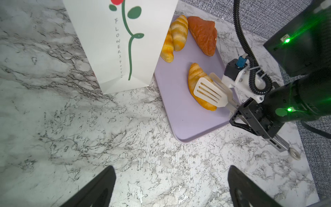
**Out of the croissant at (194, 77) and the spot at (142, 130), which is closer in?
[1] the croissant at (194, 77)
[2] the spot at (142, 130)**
2

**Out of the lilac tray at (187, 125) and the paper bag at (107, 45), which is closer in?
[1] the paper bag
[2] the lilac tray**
1

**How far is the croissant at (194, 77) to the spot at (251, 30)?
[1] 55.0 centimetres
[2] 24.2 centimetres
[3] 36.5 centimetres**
1

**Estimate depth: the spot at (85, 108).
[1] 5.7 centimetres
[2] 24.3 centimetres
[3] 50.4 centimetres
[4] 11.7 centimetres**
2

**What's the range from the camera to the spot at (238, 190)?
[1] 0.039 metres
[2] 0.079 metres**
2

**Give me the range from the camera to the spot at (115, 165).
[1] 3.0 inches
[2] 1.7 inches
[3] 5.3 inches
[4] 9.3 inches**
4

